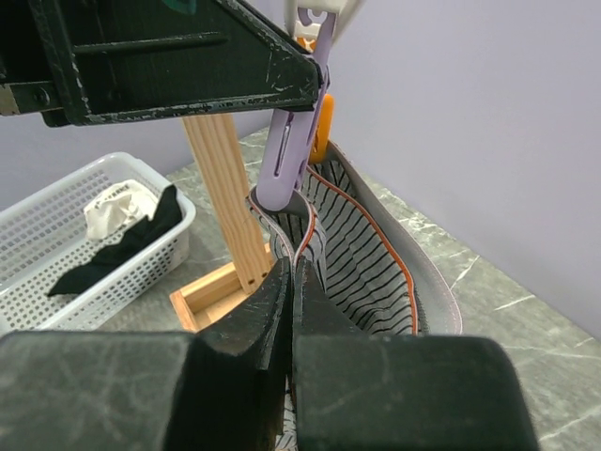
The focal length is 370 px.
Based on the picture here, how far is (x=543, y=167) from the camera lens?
424 mm

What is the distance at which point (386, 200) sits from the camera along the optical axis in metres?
0.67

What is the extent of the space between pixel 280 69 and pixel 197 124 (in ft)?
0.79

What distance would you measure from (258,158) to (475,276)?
47.5 cm

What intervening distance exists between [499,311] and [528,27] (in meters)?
0.35

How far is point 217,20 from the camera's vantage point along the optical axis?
0.408ft

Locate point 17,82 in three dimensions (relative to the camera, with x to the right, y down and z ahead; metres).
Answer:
(-0.092, -0.045, 0.116)

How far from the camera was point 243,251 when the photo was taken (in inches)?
19.29

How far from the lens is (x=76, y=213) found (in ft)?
2.11

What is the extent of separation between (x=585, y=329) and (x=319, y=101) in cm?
52.9

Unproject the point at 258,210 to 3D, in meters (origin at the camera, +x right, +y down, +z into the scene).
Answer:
(-0.021, -0.005, 0.158)

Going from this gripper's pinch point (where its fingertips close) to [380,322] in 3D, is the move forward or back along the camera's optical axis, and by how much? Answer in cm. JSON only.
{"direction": "forward", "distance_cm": 3.7}

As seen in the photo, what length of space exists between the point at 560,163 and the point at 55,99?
46.2cm

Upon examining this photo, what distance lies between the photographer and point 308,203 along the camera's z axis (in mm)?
155

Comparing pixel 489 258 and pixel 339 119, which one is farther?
pixel 339 119

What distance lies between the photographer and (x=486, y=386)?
31 millimetres

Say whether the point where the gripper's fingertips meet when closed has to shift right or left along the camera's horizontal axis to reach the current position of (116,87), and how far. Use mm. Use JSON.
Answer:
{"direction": "left", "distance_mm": 63}

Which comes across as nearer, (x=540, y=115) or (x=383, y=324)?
(x=383, y=324)

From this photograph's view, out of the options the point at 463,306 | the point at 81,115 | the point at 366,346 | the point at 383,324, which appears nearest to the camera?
the point at 366,346

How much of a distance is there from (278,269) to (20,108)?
0.10 metres

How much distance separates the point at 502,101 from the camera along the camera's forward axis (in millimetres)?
425

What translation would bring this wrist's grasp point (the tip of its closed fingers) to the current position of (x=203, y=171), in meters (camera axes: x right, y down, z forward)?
(-0.103, -0.073, 0.236)

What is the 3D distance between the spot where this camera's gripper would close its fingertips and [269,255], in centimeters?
38.8

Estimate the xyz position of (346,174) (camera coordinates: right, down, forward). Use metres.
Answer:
(0.021, -0.026, 0.196)

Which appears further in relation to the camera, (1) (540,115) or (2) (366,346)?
(1) (540,115)

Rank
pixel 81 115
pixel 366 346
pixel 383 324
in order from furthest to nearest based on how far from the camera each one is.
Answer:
pixel 383 324, pixel 81 115, pixel 366 346

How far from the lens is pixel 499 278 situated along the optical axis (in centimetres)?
54.3
